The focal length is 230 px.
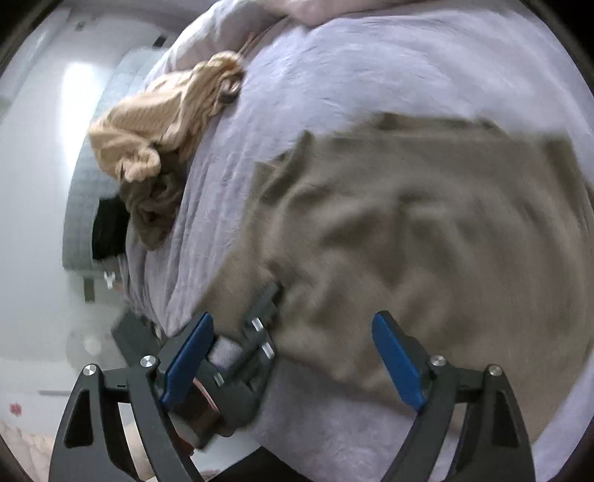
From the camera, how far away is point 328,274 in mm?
234

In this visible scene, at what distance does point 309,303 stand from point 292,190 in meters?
0.137

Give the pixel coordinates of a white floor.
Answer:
(37, 260)

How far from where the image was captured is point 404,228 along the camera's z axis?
192mm

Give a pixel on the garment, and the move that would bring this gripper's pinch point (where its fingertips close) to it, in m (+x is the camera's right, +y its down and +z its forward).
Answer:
[427, 241], offset (0.118, -0.047, 0.048)

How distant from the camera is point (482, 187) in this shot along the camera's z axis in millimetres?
146

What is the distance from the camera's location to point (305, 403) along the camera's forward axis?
0.834ft

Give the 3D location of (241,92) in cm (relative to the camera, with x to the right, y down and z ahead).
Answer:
(-12.5, -39.4, 45.0)

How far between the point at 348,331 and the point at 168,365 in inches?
7.00

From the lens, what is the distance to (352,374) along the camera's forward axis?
7.56 inches

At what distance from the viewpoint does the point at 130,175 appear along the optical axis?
19.66 inches

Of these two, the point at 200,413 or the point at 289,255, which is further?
the point at 289,255

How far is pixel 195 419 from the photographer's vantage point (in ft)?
0.382

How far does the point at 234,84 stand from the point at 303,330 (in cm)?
57.8

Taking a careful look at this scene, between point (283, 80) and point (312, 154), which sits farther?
point (283, 80)

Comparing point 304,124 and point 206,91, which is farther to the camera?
point 206,91

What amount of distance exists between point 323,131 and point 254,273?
0.663 ft

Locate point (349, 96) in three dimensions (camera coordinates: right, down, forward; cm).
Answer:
(7.5, -20.4, 24.0)

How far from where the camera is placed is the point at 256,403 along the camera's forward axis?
0.512ft
